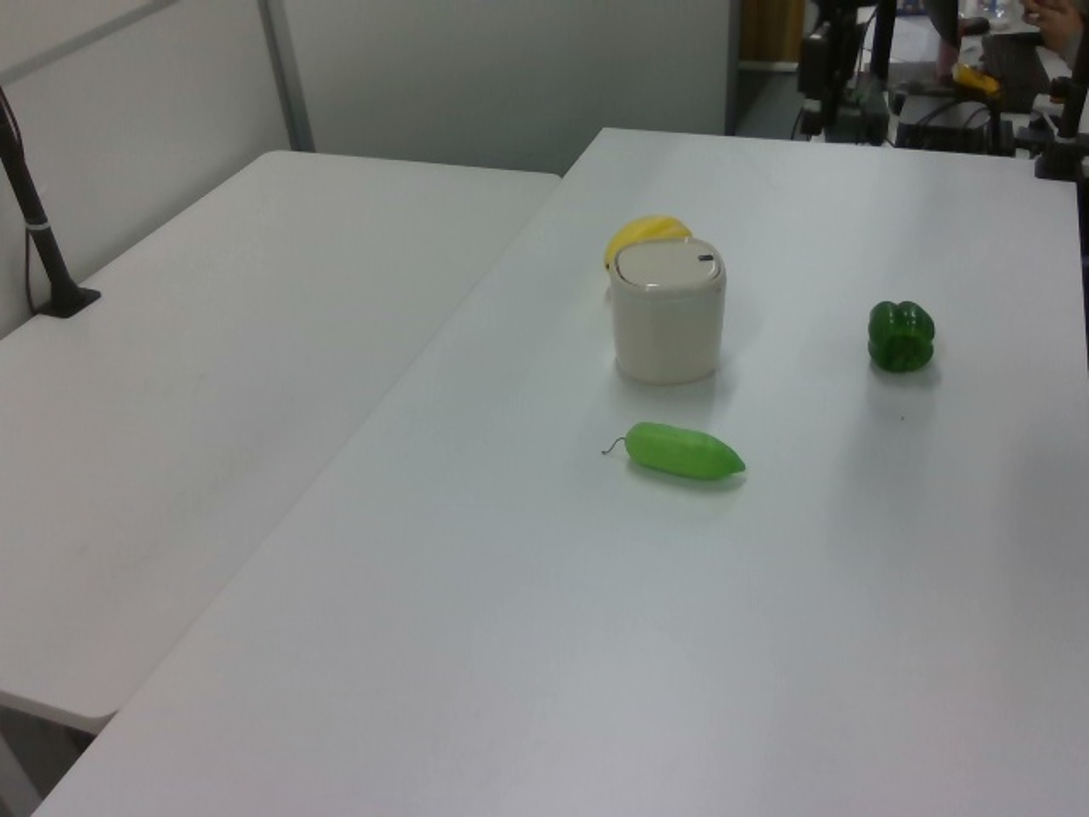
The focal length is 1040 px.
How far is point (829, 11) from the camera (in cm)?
100.2
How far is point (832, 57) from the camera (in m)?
1.031
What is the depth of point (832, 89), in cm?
108.9
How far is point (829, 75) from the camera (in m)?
1.034
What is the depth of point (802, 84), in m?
1.027
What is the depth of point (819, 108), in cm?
105.0
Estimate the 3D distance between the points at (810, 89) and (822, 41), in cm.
5.0
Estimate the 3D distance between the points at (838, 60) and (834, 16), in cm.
4.4
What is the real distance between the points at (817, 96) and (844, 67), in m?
0.068
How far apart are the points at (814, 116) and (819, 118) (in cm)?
0.8
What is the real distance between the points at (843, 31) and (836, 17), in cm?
2.4
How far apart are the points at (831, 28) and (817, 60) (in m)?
0.035
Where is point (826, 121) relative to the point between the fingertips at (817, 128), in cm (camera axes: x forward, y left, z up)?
1.4, -1.3, 1.1
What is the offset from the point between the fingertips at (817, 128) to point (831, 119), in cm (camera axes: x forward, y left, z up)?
1.0, -1.7, 1.2
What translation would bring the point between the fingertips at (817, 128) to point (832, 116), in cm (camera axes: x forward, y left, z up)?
0.8, -1.8, 1.5
